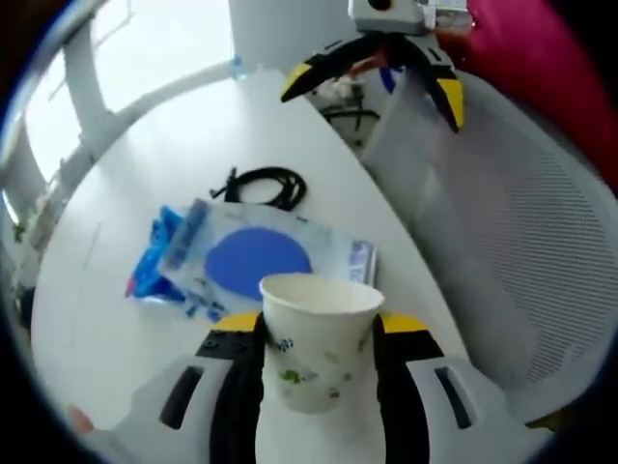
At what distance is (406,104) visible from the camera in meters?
0.23

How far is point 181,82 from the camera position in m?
1.46

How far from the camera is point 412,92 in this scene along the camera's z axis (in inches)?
8.31

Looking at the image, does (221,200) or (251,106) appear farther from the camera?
(251,106)

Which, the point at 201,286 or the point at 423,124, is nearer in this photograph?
the point at 201,286

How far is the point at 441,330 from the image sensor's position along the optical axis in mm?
148

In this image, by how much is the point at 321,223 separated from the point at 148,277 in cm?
21.1

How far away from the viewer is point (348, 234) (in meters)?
0.22

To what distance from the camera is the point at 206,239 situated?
200 millimetres

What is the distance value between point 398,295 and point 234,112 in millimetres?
655

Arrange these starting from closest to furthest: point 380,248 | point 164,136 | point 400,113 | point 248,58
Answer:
point 380,248, point 400,113, point 164,136, point 248,58

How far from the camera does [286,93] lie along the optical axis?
0.551ft

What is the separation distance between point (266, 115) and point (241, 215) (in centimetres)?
39.1

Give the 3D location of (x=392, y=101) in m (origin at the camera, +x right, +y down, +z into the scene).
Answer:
(0.111, -0.185, 0.247)

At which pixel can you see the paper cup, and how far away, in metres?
[317,340], 0.080 metres

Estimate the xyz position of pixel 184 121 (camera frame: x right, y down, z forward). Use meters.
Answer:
(-0.504, -0.400, 0.582)

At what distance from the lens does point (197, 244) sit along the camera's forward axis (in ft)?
0.64

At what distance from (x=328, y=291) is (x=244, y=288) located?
0.09 meters
